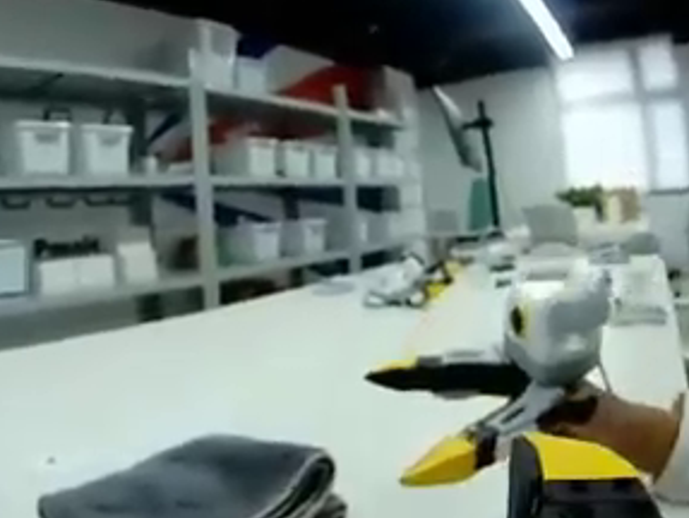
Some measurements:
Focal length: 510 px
Operator: Guess how far the surface at <457, 111> is from the lens.
Options: 366 cm | 86 cm | 226 cm | 139 cm
Robot: 226 cm
Operator: Which is the more faraway one, the surface at <315, 118> or the surface at <488, 315>?
Options: the surface at <488, 315> | the surface at <315, 118>
Robot: the surface at <315, 118>
Operator: Find the distance between the surface at <272, 161> and the camera.
Options: 170 cm | 333 cm
Robot: 333 cm
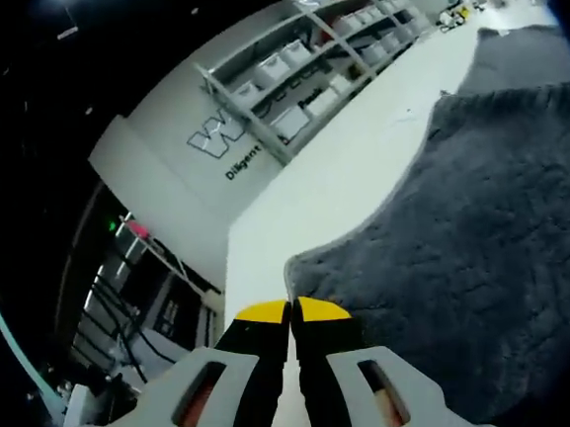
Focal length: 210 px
Operator: Guess how far the surface at <114, 243> is from the lens.
Options: 2150 cm | 533 cm | 1071 cm | 266 cm
Robot: 266 cm
Operator: Find the distance between the surface at <215, 169> and the camera.
Options: 238 cm | 334 cm | 657 cm | 468 cm
Robot: 238 cm
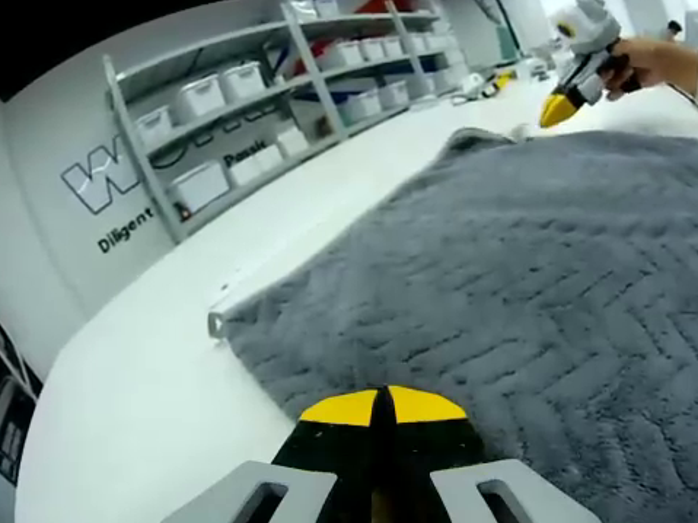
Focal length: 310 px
Operator: Guess how far the surface at <436, 134> is from the lens.
Options: 263 cm | 61 cm | 126 cm
Robot: 61 cm
Operator: Find the distance between the surface at <127, 177> and the camera.
Options: 722 cm | 193 cm | 373 cm | 1398 cm
Robot: 193 cm
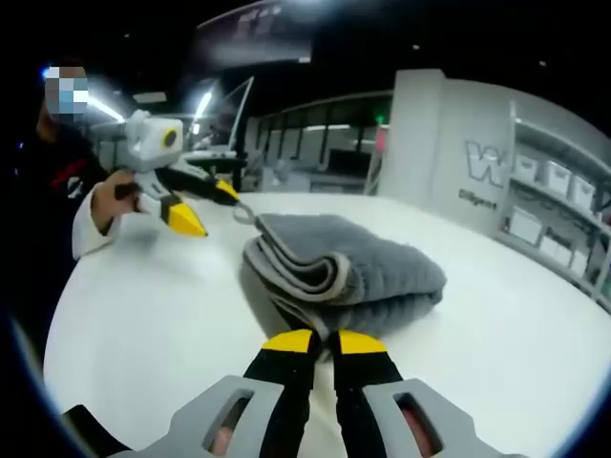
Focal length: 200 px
Operator: Guess how far the surface at <381, 94> is from the lens.
Options: 138 cm | 287 cm
Robot: 287 cm
Operator: Find the distance between the surface at <365, 182> and the camera.
Options: 567 cm | 285 cm | 1128 cm
Robot: 285 cm
